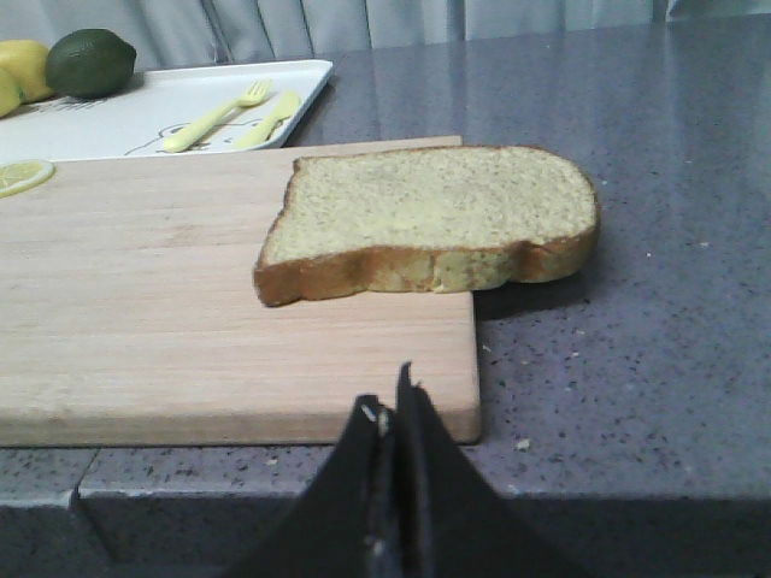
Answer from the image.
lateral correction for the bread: Right
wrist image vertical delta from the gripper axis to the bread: Up: 5 millimeters
